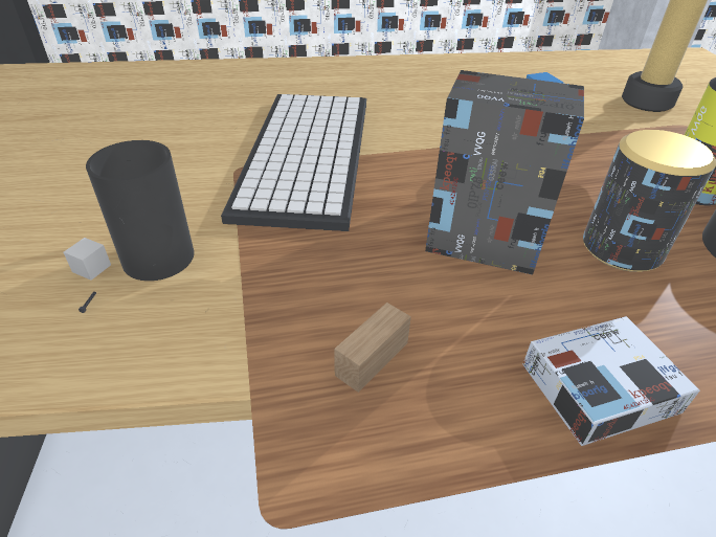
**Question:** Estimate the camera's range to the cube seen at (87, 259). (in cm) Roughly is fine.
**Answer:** Roughly 45 centimeters

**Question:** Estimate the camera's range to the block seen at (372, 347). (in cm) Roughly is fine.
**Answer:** Roughly 37 centimeters

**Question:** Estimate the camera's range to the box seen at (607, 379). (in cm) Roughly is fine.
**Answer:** Roughly 36 centimeters

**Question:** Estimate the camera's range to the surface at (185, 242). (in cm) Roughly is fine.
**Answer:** Roughly 47 centimeters

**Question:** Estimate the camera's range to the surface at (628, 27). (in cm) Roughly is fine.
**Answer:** Roughly 228 centimeters

